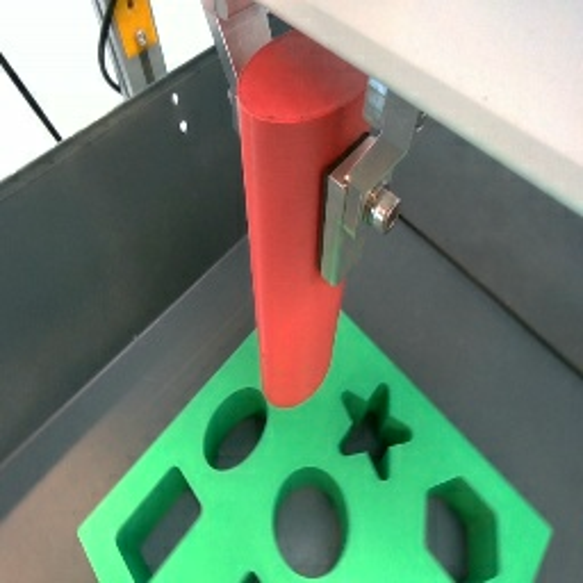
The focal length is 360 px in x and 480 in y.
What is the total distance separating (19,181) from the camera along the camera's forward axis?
0.834ft

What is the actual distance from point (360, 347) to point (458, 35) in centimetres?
24.3

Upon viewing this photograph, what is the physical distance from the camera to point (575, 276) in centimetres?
32.8

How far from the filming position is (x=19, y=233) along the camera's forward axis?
0.262m

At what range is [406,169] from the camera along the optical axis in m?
0.409

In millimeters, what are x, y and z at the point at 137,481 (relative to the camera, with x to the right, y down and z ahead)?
(-105, 102, 253)

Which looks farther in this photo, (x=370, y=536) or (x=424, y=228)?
(x=424, y=228)

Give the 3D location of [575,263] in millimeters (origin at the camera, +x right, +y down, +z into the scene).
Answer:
(270, -20, 328)

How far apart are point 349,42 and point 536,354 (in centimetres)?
36.3

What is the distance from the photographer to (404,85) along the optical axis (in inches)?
3.05

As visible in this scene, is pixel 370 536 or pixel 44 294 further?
pixel 44 294

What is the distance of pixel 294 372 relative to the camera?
0.188m

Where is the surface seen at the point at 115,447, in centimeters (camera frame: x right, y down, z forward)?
(-15.0, 10.3, 31.1)

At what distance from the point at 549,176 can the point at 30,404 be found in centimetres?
37.3

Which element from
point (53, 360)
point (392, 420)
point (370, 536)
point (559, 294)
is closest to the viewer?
point (370, 536)

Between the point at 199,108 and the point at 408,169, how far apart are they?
237mm

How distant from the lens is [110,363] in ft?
1.131

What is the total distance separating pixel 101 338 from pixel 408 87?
0.329 metres

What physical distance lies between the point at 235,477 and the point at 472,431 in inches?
8.36

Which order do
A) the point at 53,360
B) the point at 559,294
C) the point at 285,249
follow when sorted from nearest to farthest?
the point at 285,249 < the point at 53,360 < the point at 559,294

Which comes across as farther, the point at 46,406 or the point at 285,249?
the point at 46,406

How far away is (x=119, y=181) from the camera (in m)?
0.299

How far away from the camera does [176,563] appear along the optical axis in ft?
0.759
